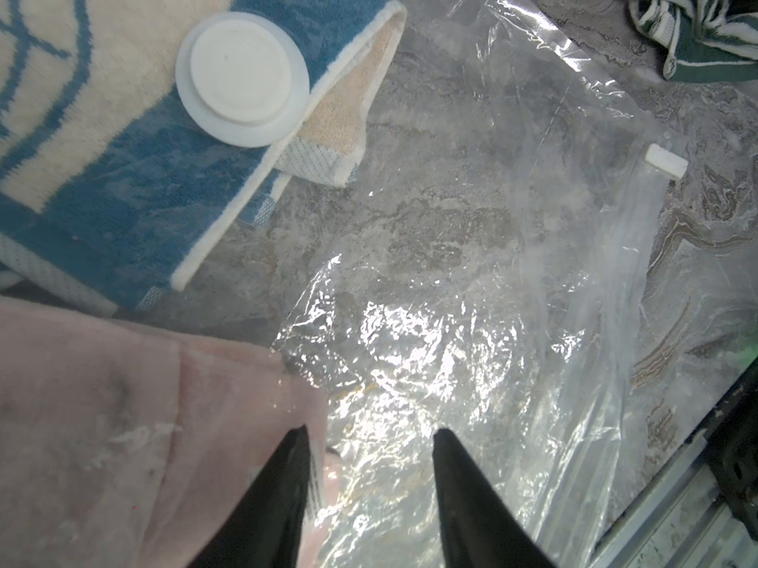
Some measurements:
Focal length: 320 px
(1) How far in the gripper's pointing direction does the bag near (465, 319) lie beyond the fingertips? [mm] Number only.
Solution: 98
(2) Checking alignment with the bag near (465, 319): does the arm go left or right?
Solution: right
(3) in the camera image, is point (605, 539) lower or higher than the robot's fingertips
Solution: lower
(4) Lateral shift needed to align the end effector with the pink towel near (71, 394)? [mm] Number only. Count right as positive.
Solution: -104
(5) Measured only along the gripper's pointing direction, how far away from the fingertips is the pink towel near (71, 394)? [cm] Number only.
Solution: 1.7
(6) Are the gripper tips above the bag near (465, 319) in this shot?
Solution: no
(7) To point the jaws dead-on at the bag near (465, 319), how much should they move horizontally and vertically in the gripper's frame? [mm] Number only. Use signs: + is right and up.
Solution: 57, -25
